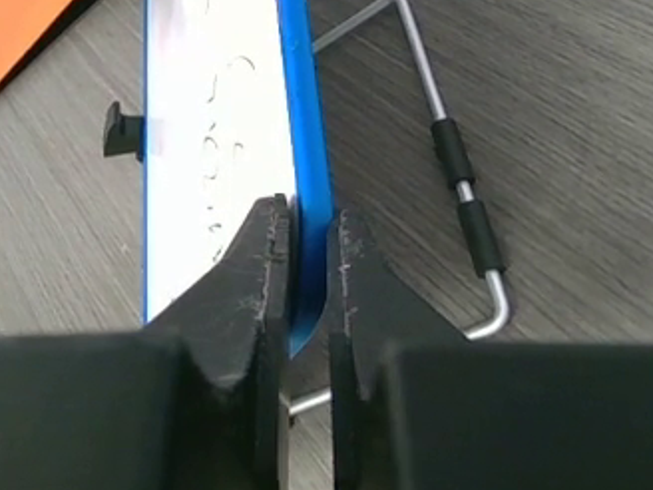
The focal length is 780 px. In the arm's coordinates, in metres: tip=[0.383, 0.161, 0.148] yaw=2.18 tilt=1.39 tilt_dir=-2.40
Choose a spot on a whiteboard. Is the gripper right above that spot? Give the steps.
Whiteboard: at (235, 134)
Where the gripper would land: (570, 340)
Offset right in the image ≈ -0.036 m
Offset up in the image ≈ 0.035 m
Image right, in the arm's axes = (cos(yaw), sin(yaw)) = (cos(2.18), sin(2.18)) = (-0.572, 0.820)
Image up, in the arm's axes = (-sin(yaw), cos(yaw)) = (-0.820, -0.572)
Move = offset right * image right + offset up * image up = -0.036 * (-0.572, 0.820) + 0.035 * (-0.820, -0.572) = (-0.008, -0.050) m
Target = tip + move = (0.383, 0.161) + (-0.008, -0.050) = (0.375, 0.111) m
Distance to move = sqrt((-0.008)^2 + (-0.050)^2) = 0.051 m
Lined up (within 0.02 m)? 0.051 >= 0.02, so no
